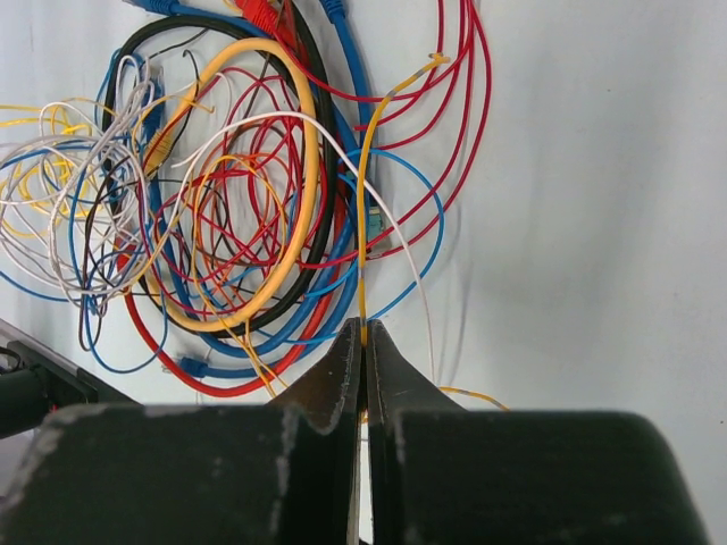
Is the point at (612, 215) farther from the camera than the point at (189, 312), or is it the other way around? The more distant is the point at (189, 312).
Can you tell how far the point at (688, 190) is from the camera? Depth: 152 millimetres.
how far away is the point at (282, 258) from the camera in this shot Approximately 233 millimetres.
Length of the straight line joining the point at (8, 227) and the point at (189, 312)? The distance is about 375 millimetres.
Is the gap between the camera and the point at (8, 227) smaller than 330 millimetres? no
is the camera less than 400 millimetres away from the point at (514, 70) yes
